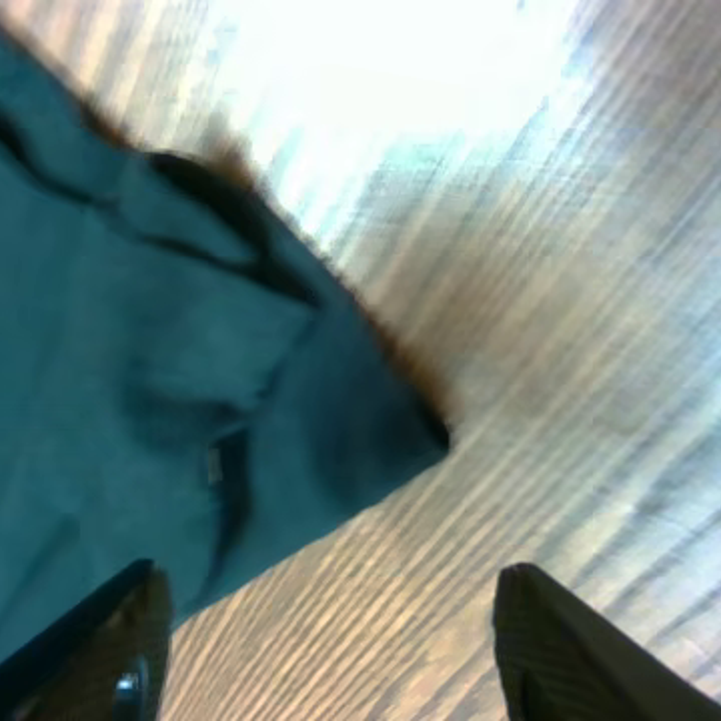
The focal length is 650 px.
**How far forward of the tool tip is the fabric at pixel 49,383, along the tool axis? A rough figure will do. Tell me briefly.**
Looks like 72 mm.

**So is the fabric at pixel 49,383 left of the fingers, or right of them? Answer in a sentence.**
I'd say left.

